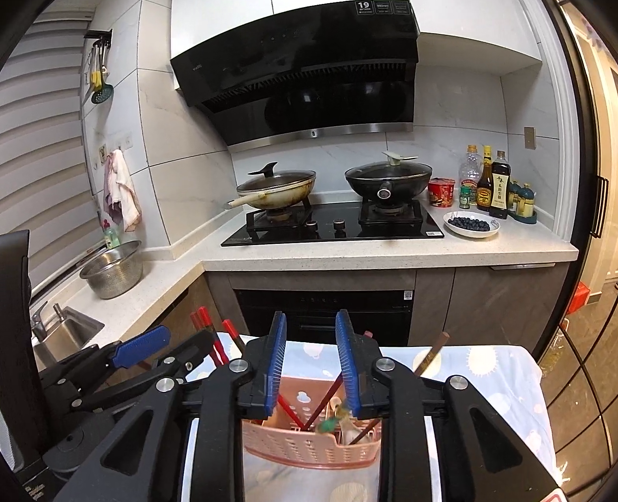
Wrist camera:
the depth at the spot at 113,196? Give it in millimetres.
695 millimetres
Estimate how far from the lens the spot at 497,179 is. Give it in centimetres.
70.9 centimetres
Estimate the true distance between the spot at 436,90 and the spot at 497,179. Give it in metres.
0.510 metres
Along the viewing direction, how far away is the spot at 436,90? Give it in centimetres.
84.7 centimetres
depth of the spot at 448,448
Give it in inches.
1.8 inches
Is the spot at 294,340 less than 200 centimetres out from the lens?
yes
